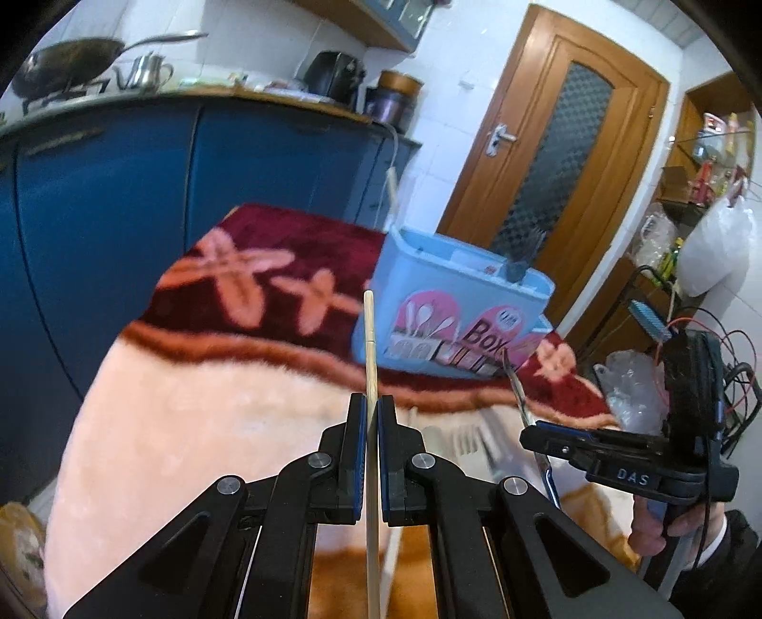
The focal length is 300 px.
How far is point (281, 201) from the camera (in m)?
0.78
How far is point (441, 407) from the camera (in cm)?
23.3
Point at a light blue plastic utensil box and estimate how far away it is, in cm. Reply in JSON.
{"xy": [448, 308], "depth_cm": 22.2}
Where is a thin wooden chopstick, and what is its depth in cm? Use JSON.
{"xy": [374, 536], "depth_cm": 10.0}
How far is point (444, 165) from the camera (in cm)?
135.0
